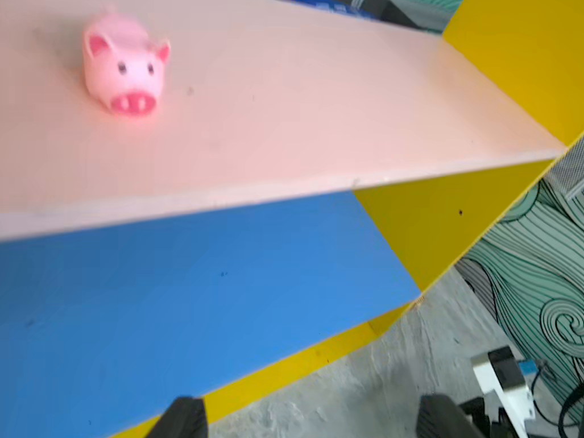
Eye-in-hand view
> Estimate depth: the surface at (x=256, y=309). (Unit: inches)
Around 17.4 in.
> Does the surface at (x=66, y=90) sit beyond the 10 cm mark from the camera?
yes
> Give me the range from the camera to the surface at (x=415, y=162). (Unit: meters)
That's 0.240 m.
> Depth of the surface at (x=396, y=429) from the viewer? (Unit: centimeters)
It's roughly 56.8 cm from the lens.
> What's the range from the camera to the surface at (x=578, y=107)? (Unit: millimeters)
The surface at (x=578, y=107) sits about 358 mm away.
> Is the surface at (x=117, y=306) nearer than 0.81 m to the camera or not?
yes
